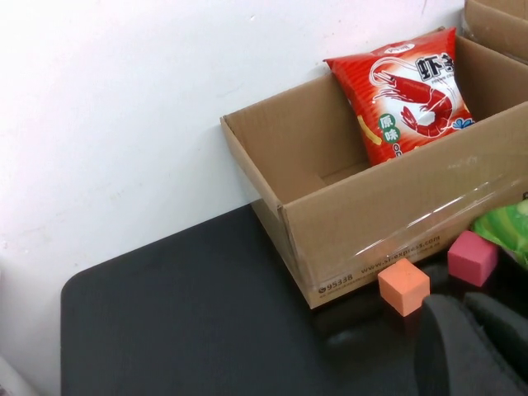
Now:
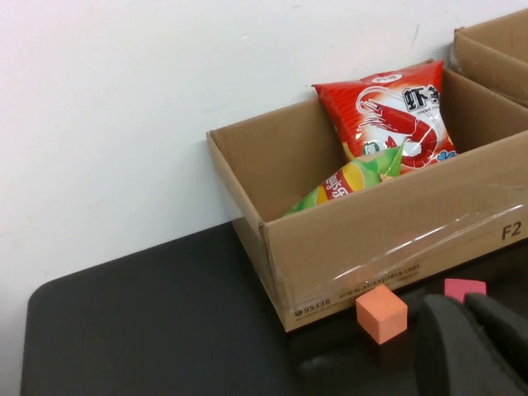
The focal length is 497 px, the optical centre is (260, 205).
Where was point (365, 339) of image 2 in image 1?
[389, 312]
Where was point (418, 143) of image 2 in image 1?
[433, 112]
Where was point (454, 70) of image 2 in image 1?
[466, 36]
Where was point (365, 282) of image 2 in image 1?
[386, 256]
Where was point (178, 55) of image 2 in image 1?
[187, 42]
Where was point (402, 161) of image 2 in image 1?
[417, 130]
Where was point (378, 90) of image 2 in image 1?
[391, 61]
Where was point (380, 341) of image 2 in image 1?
[404, 314]
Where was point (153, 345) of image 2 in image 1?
[182, 328]
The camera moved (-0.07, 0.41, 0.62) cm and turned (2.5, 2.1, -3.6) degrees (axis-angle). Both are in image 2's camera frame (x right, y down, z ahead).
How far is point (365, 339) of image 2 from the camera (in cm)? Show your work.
Match in image 1: (389, 312)
Lens distortion: small
Without the rotation = (389, 312) rotated by (-2.5, -2.1, 3.6) degrees = (363, 341)
Shift in x = 363 − 365 = -2 px, too small to triangulate
Depth by eye ≈ 51.1 cm
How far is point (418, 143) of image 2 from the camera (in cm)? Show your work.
Match in image 1: (433, 112)
Lens distortion: small
Without the rotation = (433, 112) rotated by (-2.5, -2.1, 3.6) degrees = (416, 145)
Shift in x = 416 − 418 = -2 px, too small to triangulate
Depth by eye ≈ 59.8 cm
